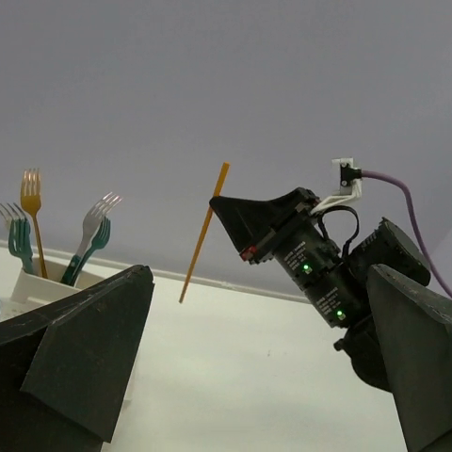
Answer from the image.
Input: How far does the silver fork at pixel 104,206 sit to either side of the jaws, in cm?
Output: Left: 21.2 cm.
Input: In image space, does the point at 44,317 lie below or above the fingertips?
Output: Below.
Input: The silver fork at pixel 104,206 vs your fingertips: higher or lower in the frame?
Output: Higher.
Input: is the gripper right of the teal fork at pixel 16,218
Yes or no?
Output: Yes.
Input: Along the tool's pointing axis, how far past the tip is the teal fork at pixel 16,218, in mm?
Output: Approx. 194 mm.
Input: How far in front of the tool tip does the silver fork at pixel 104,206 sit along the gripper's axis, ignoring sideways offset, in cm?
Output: Approx. 24.3 cm.
